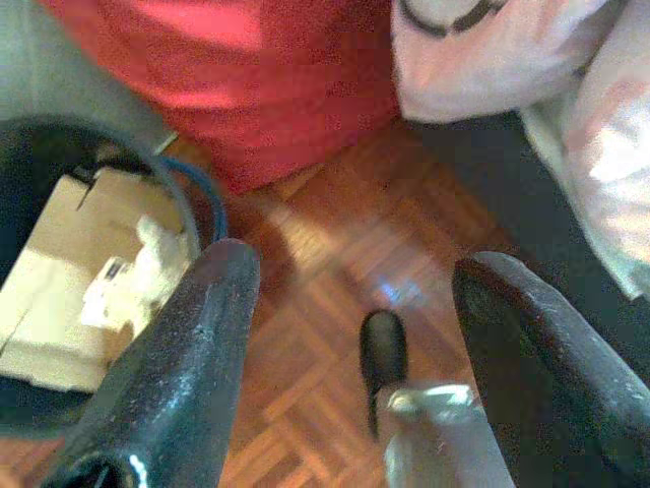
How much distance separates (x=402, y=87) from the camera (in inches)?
13.92

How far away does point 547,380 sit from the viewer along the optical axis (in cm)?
6.4

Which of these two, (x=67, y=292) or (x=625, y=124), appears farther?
(x=67, y=292)

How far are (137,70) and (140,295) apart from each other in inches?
9.81

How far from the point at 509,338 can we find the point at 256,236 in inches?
23.51

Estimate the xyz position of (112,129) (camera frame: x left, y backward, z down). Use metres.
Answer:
(0.199, -0.383, -0.104)

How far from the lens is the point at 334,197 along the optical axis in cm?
65.2

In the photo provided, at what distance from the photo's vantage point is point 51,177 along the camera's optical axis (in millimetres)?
448

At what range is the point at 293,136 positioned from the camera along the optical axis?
0.51 meters

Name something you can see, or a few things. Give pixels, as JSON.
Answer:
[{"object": "dark round bin", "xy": [41, 165]}]

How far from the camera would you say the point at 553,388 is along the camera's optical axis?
0.207 ft

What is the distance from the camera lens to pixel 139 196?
46.5 cm

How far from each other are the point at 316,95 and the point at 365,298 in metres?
0.32

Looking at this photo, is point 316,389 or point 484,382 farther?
point 316,389

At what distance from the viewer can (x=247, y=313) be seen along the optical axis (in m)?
0.08

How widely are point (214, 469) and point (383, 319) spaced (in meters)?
0.56

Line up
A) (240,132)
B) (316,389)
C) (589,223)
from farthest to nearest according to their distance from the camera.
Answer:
(316,389)
(240,132)
(589,223)

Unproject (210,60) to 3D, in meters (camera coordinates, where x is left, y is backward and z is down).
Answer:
(0.094, -0.337, -0.148)
